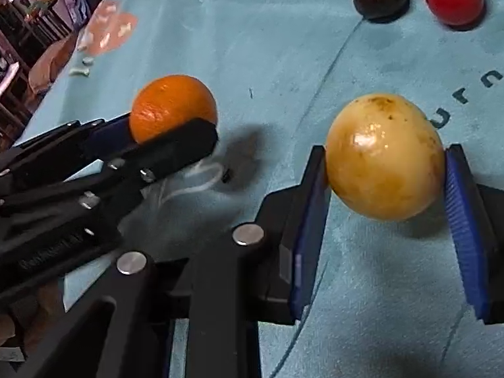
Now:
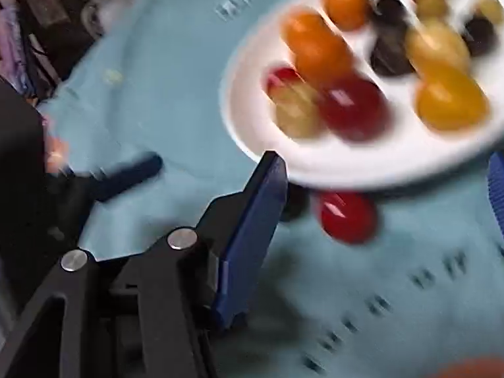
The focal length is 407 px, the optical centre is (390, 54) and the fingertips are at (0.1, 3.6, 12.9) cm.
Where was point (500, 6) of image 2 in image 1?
out of view
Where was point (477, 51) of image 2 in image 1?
out of view
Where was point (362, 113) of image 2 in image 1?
out of view
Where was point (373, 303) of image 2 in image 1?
[487, 77]
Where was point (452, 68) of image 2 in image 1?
out of view
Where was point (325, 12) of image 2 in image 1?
out of view
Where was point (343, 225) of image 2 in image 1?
out of view
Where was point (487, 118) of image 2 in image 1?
out of view
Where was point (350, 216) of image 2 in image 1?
out of view
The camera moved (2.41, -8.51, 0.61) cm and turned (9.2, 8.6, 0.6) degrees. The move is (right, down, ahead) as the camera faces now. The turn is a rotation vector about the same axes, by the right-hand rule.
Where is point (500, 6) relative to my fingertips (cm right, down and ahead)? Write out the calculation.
Match in image 1: out of view, so can't triangulate
Depth ≈ 29.3 cm
Right of the camera ≈ 8.2 cm
Down from the camera ≈ -3.6 cm
Offset = (right, down, depth) - fingertips = (8.2, -3.6, 29.3) - (0.1, 3.6, 12.9) = (8.1, -7.2, 16.4) cm
Would the fingertips close on that exact spot? no
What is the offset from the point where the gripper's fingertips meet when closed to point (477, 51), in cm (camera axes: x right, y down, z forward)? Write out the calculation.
Match in image 1: out of view, so can't triangulate
Depth ≈ 27.3 cm
Right of the camera = (x - centre x) * depth / focal length = (477 - 390) * 27.3 / 407 = 5.8 cm
Down from the camera = (y - centre y) * depth / focal length = (51 - 54) * 27.3 / 407 = -0.2 cm
Offset = (right, down, depth) - fingertips = (5.8, -0.2, 27.3) - (0.1, 3.6, 12.9) = (5.7, -3.8, 14.4) cm
Would the fingertips close on that exact spot? no
